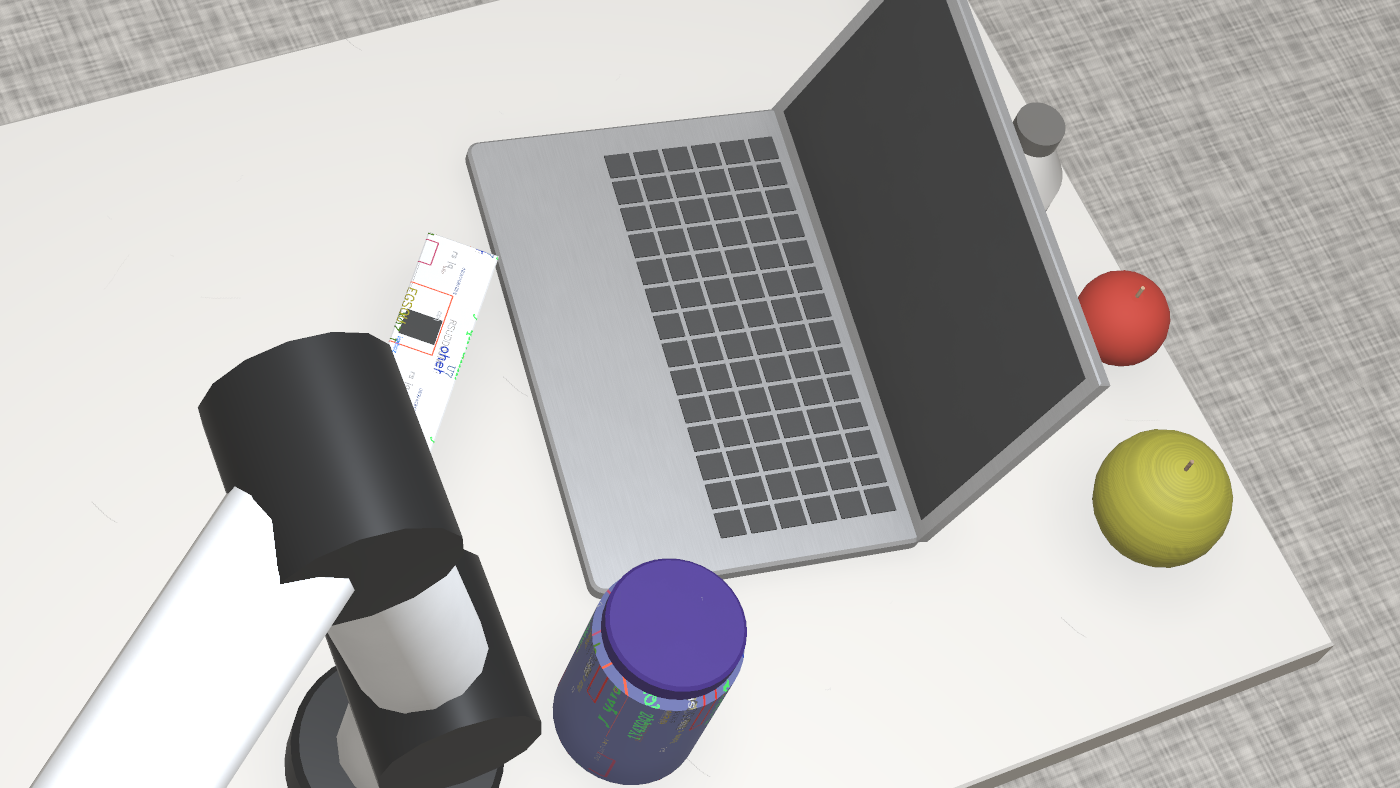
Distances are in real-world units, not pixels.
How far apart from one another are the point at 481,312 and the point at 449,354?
0.069 m

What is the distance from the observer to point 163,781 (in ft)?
4.177

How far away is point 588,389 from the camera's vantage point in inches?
72.79

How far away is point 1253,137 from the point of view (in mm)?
3271

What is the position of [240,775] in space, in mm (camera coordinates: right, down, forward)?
(-248, 206, 1697)

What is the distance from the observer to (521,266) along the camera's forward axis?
1.878 metres

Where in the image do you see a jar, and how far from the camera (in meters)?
(650, 671), 1.637 meters

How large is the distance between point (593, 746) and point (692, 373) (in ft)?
0.861

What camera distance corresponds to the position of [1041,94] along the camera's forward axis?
3.232 m

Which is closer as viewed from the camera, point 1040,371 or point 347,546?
point 347,546

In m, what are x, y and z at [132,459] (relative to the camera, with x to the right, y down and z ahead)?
(-0.319, 0.037, 1.771)

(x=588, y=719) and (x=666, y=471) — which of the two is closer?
(x=588, y=719)

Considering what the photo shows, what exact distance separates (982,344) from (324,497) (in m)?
0.600

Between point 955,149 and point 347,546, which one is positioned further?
point 955,149

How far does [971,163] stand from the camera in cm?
181.1

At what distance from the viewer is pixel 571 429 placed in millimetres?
1833

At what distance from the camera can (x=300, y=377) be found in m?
1.318

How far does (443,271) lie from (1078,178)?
1.466 m
